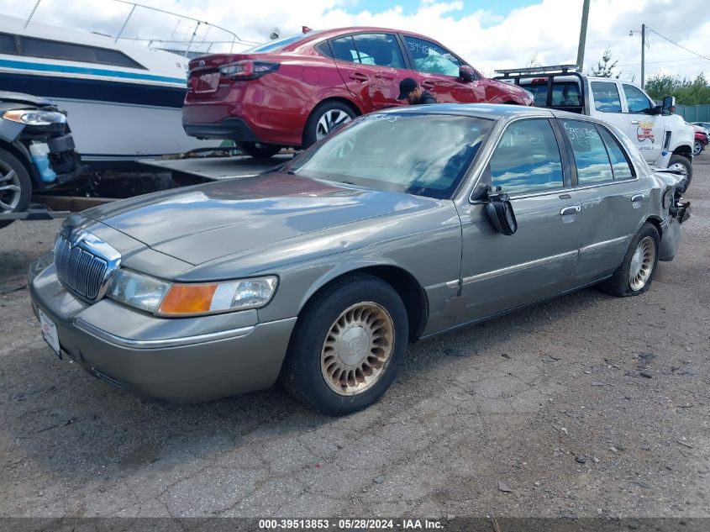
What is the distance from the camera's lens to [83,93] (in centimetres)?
865

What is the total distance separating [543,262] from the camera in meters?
4.11

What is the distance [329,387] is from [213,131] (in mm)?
4256

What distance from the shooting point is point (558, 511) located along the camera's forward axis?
8.47 ft

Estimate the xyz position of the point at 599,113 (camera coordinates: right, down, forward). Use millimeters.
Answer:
(4068, -2544, 10570)

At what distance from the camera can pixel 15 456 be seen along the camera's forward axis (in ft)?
9.34

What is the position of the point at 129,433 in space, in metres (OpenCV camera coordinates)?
(-1.08, 0.80, 3.05)

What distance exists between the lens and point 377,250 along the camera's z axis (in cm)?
317

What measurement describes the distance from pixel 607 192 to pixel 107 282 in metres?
3.52

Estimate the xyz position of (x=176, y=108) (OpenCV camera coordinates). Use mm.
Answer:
(-2753, -2429, 9820)

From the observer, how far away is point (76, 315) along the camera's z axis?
285cm

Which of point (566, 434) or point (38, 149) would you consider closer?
point (566, 434)

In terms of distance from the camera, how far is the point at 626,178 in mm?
4961

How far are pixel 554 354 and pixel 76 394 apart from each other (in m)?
2.90

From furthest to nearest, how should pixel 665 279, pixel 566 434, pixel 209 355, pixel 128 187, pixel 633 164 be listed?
1. pixel 128 187
2. pixel 665 279
3. pixel 633 164
4. pixel 566 434
5. pixel 209 355

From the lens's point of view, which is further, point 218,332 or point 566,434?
point 566,434

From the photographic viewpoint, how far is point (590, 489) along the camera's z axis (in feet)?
8.95

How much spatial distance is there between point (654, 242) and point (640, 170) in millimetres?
675

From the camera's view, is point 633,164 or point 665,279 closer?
point 633,164

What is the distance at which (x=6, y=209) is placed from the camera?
5383 mm

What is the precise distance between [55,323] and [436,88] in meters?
6.06

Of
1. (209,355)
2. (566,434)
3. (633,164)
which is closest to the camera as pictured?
(209,355)

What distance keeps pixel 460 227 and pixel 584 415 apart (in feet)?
3.94
